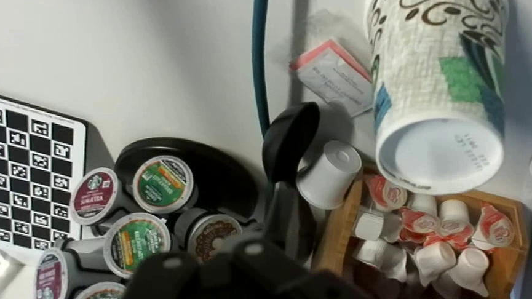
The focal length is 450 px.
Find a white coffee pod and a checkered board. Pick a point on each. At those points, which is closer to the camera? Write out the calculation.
White coffee pod: at (325, 178), depth ≈ 38.3 cm
Checkered board: at (10, 146), depth ≈ 43.6 cm
Comparison: 38.3 < 43.6
Closer to the camera: white coffee pod
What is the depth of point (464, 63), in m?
0.211
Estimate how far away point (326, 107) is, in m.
0.367
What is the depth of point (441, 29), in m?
0.224
